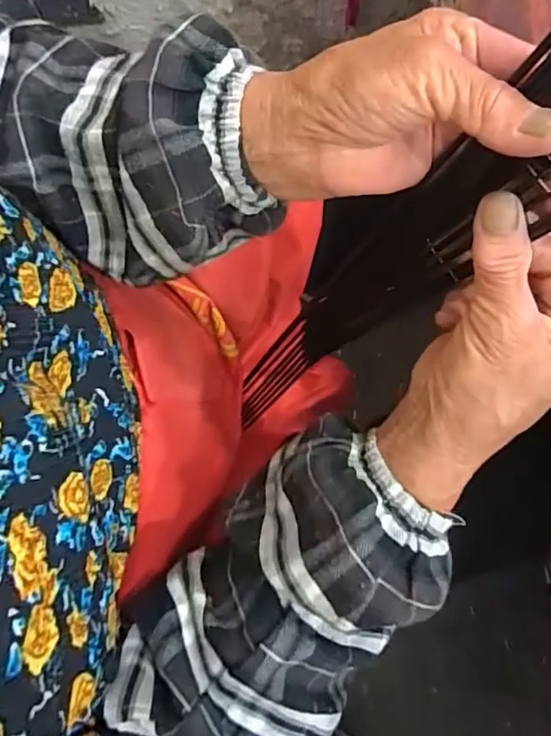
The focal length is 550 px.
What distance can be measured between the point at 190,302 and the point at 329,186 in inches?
10.05

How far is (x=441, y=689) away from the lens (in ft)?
3.331

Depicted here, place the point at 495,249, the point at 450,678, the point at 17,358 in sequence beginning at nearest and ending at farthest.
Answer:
1. the point at 495,249
2. the point at 17,358
3. the point at 450,678

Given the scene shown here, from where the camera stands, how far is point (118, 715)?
0.830 ft

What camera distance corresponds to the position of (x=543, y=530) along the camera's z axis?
37.01 inches

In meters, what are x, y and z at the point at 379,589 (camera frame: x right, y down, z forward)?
(0.047, 0.087, 0.239)

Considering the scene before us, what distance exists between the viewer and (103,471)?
0.983ft

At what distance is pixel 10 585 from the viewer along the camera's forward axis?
213mm

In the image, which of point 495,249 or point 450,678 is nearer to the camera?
point 495,249

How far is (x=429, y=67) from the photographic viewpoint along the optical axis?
18.0cm

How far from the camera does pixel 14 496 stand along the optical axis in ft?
0.725

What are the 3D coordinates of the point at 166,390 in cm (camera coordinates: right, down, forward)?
(-6.4, 0.8, 37.0)

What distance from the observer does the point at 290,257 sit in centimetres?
55.1

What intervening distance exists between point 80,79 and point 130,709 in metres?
0.270

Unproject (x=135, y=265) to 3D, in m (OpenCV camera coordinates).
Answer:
(-0.066, -0.056, 0.284)

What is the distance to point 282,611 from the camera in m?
0.266

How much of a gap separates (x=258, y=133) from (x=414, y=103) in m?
0.070

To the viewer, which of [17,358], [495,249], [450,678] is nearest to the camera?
[495,249]

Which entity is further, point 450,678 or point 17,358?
point 450,678

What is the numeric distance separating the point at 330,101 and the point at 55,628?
22.0 centimetres

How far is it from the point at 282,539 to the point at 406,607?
0.062 m

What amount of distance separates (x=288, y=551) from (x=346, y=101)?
0.630 ft
